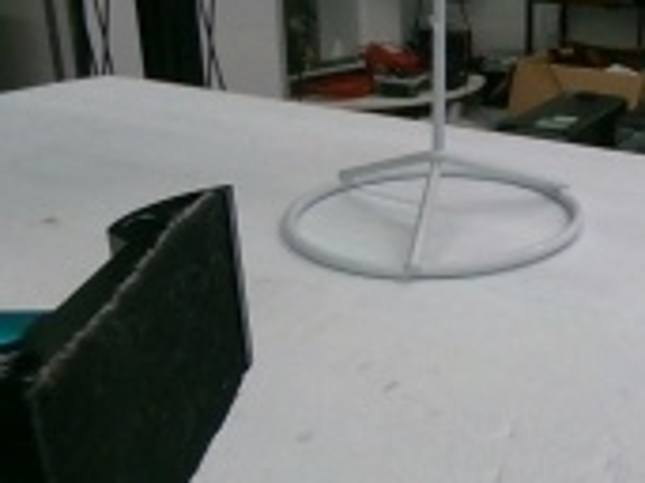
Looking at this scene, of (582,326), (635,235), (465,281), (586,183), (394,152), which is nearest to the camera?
(582,326)

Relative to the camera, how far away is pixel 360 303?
30.6 cm

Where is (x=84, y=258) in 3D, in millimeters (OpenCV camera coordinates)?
(-95, 6, 368)

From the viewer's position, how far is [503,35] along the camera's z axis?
11.194 ft

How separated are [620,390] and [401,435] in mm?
67

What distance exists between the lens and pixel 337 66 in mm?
3249

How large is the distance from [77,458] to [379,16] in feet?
10.982

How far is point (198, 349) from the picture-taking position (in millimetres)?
91

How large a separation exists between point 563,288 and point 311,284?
9.7 centimetres

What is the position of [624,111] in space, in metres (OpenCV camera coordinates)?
(0.683, -0.295, 1.769)

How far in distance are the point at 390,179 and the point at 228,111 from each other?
8.45 inches

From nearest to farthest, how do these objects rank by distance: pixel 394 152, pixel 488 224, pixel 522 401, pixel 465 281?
pixel 522 401 → pixel 465 281 → pixel 488 224 → pixel 394 152

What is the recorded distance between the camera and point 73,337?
0.070 m

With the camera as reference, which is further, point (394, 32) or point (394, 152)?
point (394, 32)

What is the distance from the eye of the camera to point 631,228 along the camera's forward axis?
1.165ft

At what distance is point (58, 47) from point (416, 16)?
5.289ft

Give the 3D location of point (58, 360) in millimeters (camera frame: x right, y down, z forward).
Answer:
(-19, 9, 68)

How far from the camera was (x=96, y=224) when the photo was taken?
40.6cm

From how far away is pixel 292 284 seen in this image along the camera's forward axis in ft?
1.073

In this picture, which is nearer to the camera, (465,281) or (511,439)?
(511,439)

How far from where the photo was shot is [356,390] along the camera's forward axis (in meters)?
0.252

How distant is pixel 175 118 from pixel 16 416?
55.2 centimetres

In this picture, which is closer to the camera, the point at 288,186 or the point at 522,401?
the point at 522,401
